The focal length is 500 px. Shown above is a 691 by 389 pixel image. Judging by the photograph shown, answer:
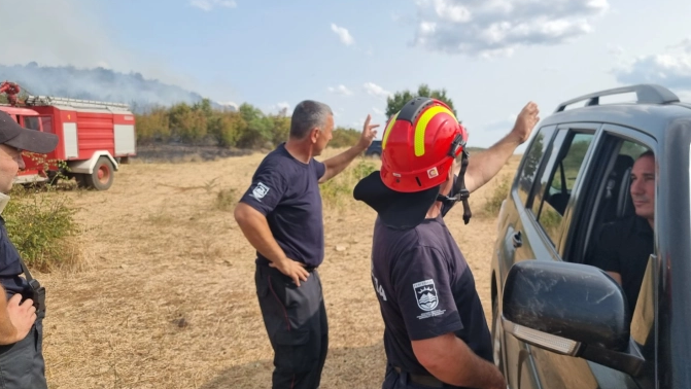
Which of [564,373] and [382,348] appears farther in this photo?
[382,348]

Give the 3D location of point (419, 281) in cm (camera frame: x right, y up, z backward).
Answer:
(22, -25, -146)

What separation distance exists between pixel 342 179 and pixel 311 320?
10.1 meters

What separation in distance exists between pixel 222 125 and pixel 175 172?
1099cm

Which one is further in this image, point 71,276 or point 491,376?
point 71,276

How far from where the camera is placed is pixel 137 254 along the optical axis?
7.02 metres

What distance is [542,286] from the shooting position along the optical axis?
1119mm

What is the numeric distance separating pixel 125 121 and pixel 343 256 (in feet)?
37.9

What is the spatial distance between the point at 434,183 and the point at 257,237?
1.36 m

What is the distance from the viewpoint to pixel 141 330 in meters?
4.55

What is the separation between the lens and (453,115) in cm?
172

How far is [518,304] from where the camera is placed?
1148mm

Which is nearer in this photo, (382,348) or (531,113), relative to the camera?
(531,113)

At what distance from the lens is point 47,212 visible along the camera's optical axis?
6.16 m

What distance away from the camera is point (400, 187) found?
1.62m

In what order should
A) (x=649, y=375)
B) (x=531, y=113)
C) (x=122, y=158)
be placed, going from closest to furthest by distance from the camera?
1. (x=649, y=375)
2. (x=531, y=113)
3. (x=122, y=158)

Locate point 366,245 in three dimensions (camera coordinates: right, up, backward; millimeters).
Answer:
(310, -762, -7504)

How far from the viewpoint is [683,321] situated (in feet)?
3.35

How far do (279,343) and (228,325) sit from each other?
201cm

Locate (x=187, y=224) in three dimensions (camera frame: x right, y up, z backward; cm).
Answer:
(-280, -54, -895)

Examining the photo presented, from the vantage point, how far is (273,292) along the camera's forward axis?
2866 mm

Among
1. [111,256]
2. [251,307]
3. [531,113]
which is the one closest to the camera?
[531,113]

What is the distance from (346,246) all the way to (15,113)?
836cm
